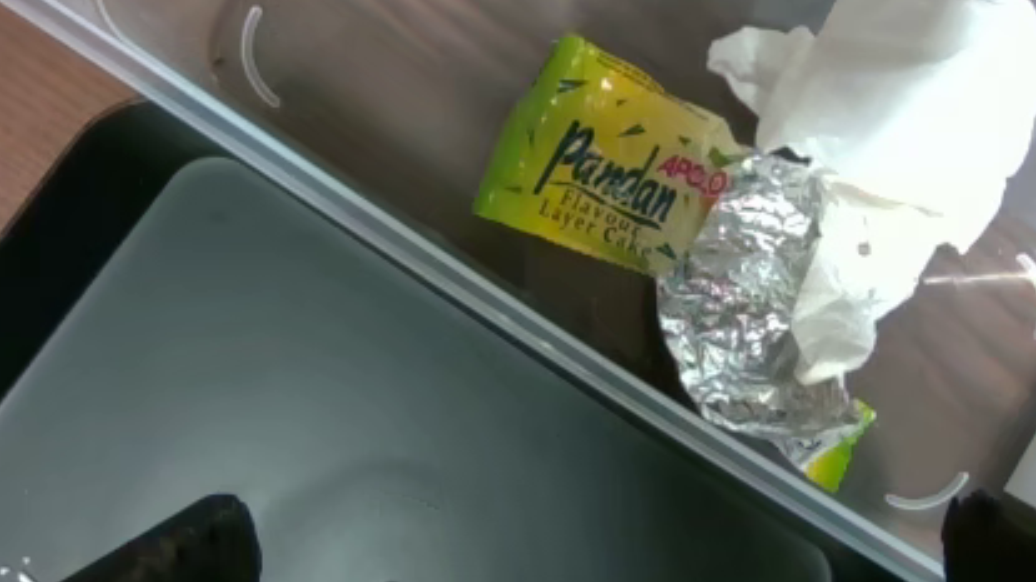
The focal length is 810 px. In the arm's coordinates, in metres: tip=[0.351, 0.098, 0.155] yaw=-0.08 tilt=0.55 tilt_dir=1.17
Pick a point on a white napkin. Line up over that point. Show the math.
White napkin: at (894, 96)
Spot straight below the gripper: (502, 389)
Gap right in the picture ~ 0.090 m
Gap up in the picture ~ 0.079 m
Picture right, in the arm's axes = (cos(yaw), sin(yaw)) = (cos(-0.08), sin(-0.08)) = (0.997, -0.080)
Picture up, in the arm's axes = (-sin(yaw), cos(yaw)) = (0.080, 0.997)
Move = gap right * picture right + gap up * picture up = 0.090 * (0.997, -0.080) + 0.079 * (0.080, 0.997) = (0.096, 0.072) m
Target = tip + move = (0.351, 0.098) + (0.096, 0.072) = (0.447, 0.170) m
Length of the move = sqrt(0.096**2 + 0.072**2) = 0.120 m
Lined up to begin with (within 0.02 m)? 0.120 >= 0.02, so no
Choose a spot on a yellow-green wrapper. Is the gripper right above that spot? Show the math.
Yellow-green wrapper: at (607, 181)
Spot straight below the gripper: (502, 389)
Gap right in the picture ~ 0.026 m
Gap up in the picture ~ 0.061 m
Picture right, in the arm's axes = (cos(yaw), sin(yaw)) = (cos(-0.08), sin(-0.08)) = (0.997, -0.080)
Picture up, in the arm's axes = (-sin(yaw), cos(yaw)) = (0.080, 0.997)
Move = gap right * picture right + gap up * picture up = 0.026 * (0.997, -0.080) + 0.061 * (0.080, 0.997) = (0.031, 0.059) m
Target = tip + move = (0.351, 0.098) + (0.031, 0.059) = (0.382, 0.157) m
Length of the move = sqrt(0.031**2 + 0.059**2) = 0.067 m
Lined up (within 0.02 m)? 0.067 >= 0.02, so no
